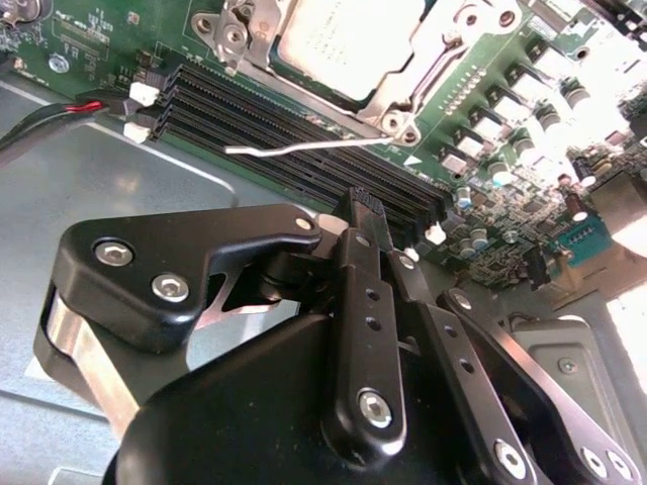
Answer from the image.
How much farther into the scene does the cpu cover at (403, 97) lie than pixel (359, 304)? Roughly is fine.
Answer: 7 centimeters
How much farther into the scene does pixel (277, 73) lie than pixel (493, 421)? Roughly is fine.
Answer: 8 centimeters
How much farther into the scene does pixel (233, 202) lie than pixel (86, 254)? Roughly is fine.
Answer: 12 centimeters
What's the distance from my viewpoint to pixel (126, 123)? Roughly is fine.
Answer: 17 centimeters
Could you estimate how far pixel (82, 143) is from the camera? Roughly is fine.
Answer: 17 centimeters
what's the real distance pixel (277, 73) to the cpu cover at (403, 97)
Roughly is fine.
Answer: 5 centimeters
